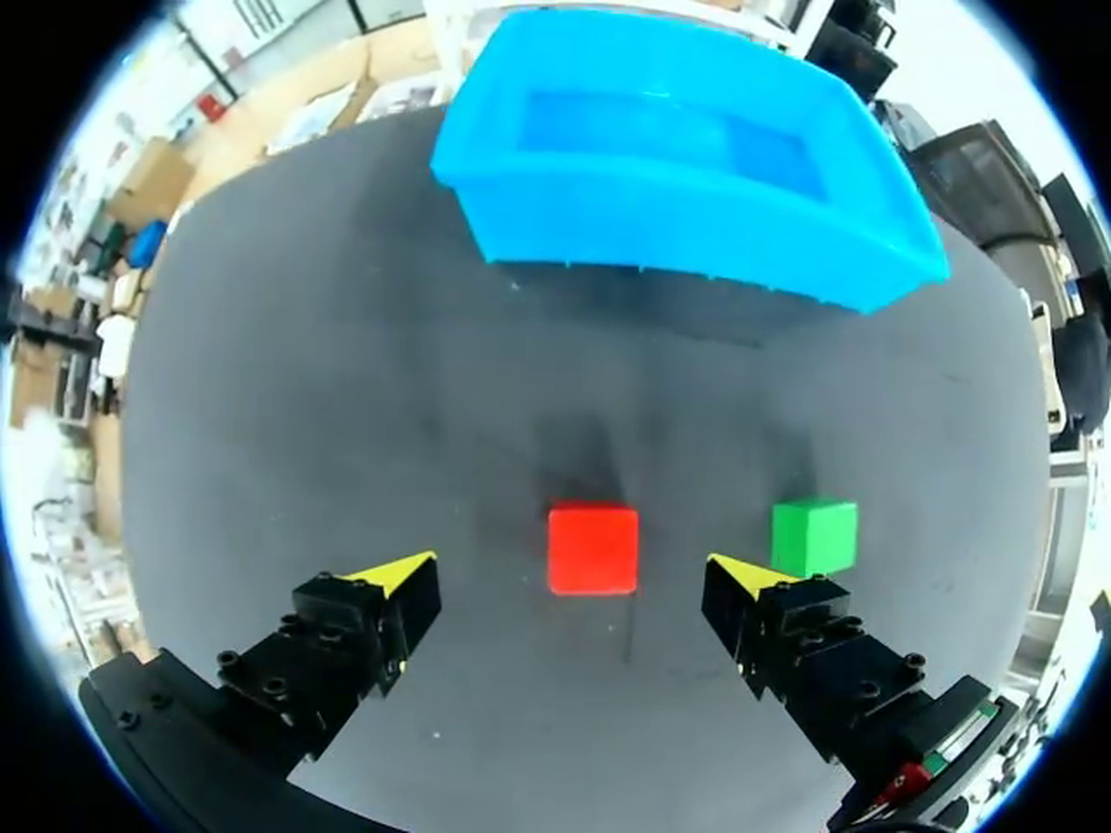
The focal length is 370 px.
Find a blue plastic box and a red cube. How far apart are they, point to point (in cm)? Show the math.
Blue plastic box: at (611, 137), depth ≈ 16.8 cm
Red cube: at (592, 537), depth ≈ 11.7 cm
Offset in the image plane ≈ 20.8 cm
Depth offset = 16.8 − 11.7 = 5.1 cm
Distance = √(offset in the image plane² + depth offset²) = √(20.8² + 5.1²) = 21.4 cm
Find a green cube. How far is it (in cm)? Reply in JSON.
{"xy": [811, 530], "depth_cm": 12.0}
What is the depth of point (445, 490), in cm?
14.8
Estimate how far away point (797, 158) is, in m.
0.171
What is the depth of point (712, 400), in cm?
15.4
